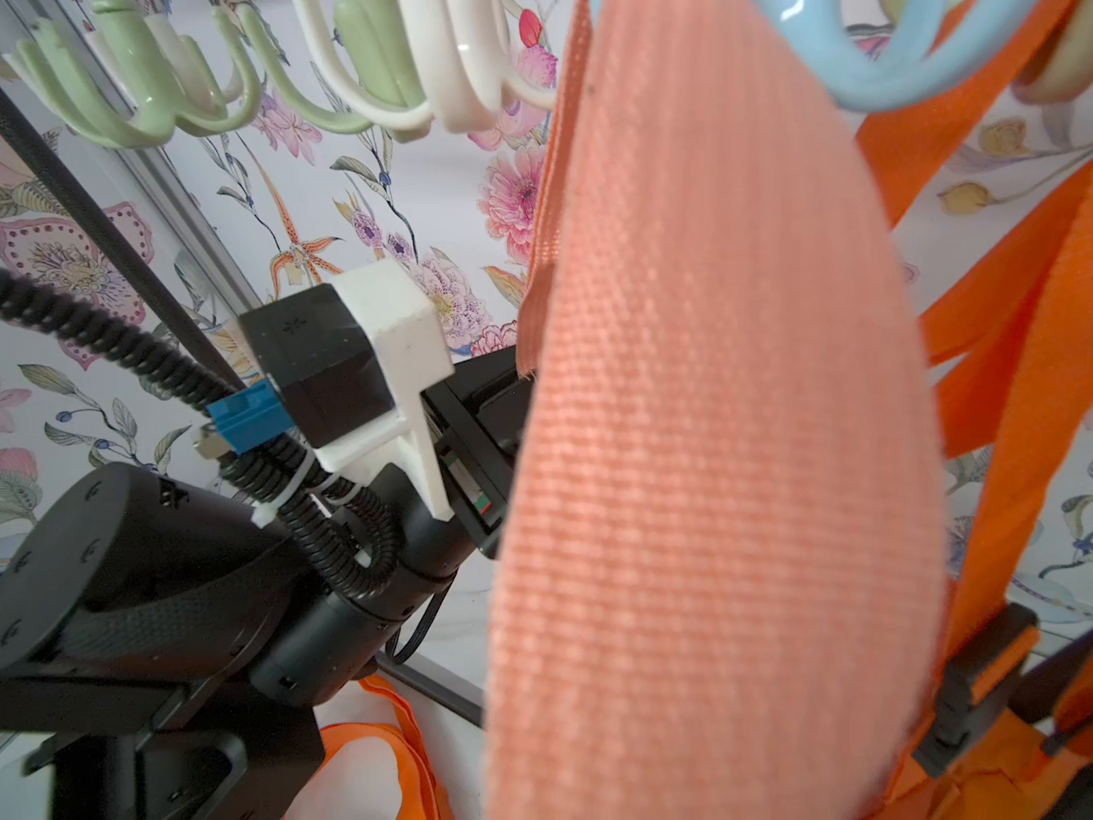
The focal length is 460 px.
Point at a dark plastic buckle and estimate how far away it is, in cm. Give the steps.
Position in the image: (964, 719)
Opposite edges: (931, 776), (1016, 604)
Apparent size = √((1016 − 931)² + (776 − 604)²) = 192 px
True size ≈ 6.9 cm
Distance = focal length × true size / apparent size = 460 × 6.9 / 192 = 16.5 cm
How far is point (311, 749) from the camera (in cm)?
18.6
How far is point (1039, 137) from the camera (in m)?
0.241
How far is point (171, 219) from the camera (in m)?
0.552
